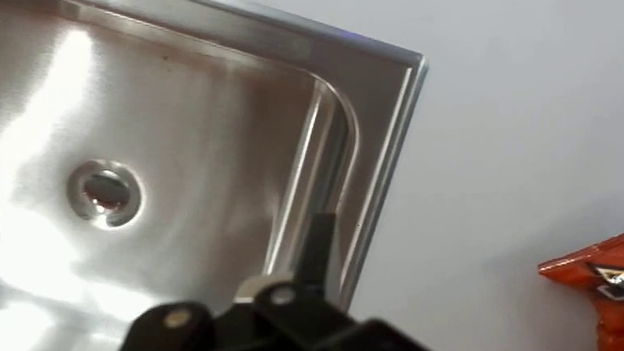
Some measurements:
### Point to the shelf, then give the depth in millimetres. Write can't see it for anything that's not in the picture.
can't see it

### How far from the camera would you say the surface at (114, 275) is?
The camera is 507 mm from the surface at (114, 275).

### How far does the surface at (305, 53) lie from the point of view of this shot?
Close to 403 mm.

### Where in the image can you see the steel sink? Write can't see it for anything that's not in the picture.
(376, 80)

